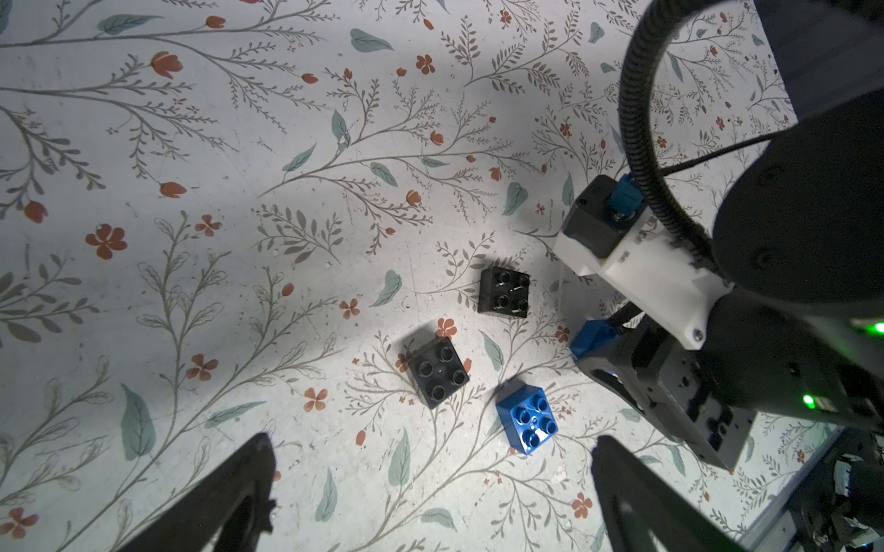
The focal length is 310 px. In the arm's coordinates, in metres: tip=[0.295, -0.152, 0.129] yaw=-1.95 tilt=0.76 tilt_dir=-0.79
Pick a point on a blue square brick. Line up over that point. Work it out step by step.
Blue square brick: at (523, 411)
Going straight down, the gripper lands at: (379, 398)
Gap right in the picture ≈ 0.093 m
Gap up in the picture ≈ -0.009 m
Picture right, in the arm's axes = (cos(yaw), sin(yaw)) = (cos(-1.95), sin(-1.95)) = (-0.370, -0.929)
Picture up, in the arm's axes = (-sin(yaw), cos(yaw)) = (0.929, -0.370)
Move = gap right × picture right + gap up × picture up = 0.093 × (-0.370, -0.929) + (-0.009) × (0.929, -0.370) = (-0.043, -0.083) m
Goal = tip + move = (0.295, -0.152) + (-0.043, -0.083) = (0.252, -0.235) m
Distance to move = √((-0.043)² + (-0.083)²) = 0.093 m
Already lined up (within 0.02 m)? 0.093 ≥ 0.02, so no
